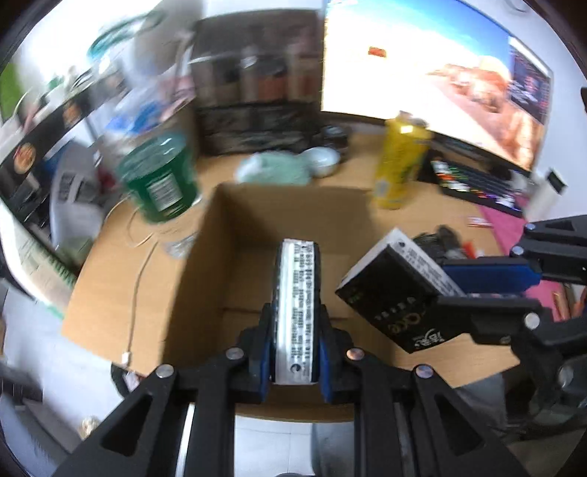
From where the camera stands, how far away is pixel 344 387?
6.3cm

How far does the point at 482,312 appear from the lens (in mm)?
61

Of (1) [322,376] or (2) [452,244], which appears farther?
(2) [452,244]

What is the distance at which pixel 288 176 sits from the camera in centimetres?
37.5

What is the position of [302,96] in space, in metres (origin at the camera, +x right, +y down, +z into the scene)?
(0.017, -0.264, 0.365)

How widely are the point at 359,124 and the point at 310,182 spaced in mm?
302

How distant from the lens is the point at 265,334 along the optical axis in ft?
0.283

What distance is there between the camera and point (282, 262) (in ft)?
0.306

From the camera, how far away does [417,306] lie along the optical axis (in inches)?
3.33

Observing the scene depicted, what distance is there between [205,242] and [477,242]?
451mm

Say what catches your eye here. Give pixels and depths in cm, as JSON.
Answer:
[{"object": "open cardboard box", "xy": [290, 216], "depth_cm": 25.4}]

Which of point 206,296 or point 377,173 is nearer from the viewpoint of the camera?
point 206,296

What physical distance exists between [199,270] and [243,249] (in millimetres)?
115

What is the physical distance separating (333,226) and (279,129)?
0.271 metres

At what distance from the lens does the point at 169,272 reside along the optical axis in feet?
0.956

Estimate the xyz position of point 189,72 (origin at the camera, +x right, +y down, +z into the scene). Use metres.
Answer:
(-0.190, -0.312, 0.307)

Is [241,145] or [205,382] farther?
[241,145]

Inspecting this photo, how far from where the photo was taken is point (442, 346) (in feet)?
0.744
